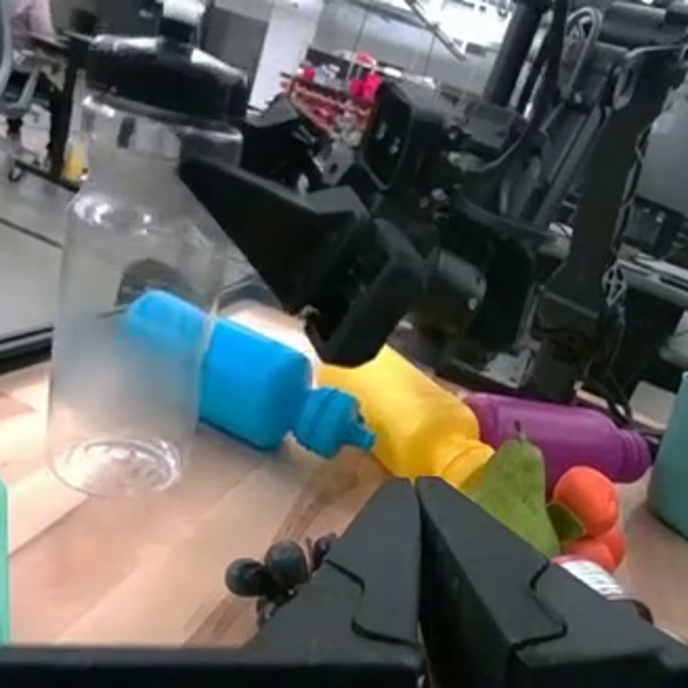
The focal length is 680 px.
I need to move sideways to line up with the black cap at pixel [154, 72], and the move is 9.2 centimeters left.
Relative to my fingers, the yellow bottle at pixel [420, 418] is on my right.
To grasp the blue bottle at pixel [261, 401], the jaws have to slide left.
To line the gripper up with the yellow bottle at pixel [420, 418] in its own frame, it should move 3.4 centimeters right and 12.7 centimeters down.
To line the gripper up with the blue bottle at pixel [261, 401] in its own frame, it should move 7.5 centimeters left and 11.4 centimeters down.
